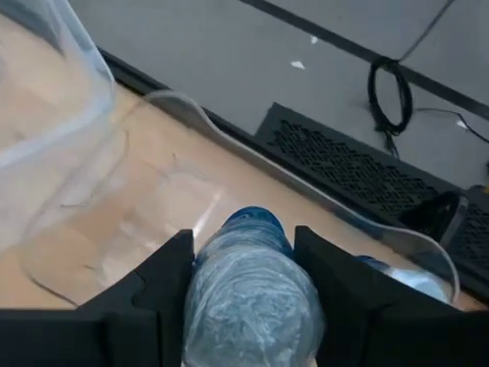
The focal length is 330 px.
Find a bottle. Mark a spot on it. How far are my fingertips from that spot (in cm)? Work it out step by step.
Where the fingertips would meet: at (238, 241), depth ≈ 10.9 cm
Bottle: at (253, 310), depth ≈ 6.9 cm
Forward = object depth − fingertip depth = 6.9 − 10.9 = -4.0 cm
Right of the fingertips ≈ -0.1 cm
Down from the fingertips ≈ 0.7 cm
Distance = √(forward² + right² + down²) = √((-4.0)² + (-0.1)² + 0.7²) = 4.1 cm
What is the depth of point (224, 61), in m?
1.48
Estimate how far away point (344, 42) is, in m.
1.53
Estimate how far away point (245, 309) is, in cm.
6.8
